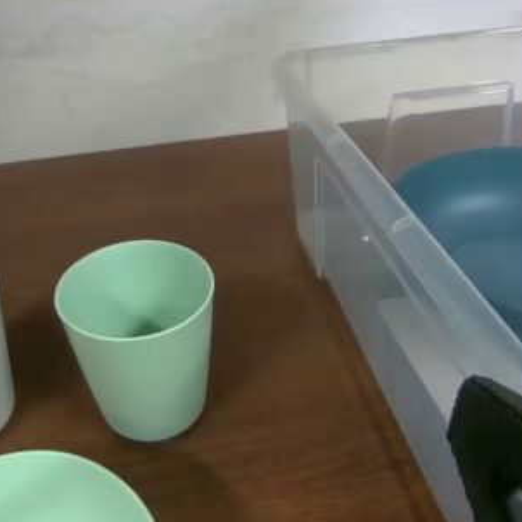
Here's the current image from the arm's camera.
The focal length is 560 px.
**Question:** In a selfie-style mirrored version of this photo, is the mint-green cup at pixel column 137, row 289 on the right side?
(A) no
(B) yes
**Answer:** (B)

**Question:** A person stands in front of the camera, facing it. Which of their hands, left or right, is farther from the mint-green cup?
(A) right
(B) left
**Answer:** (B)

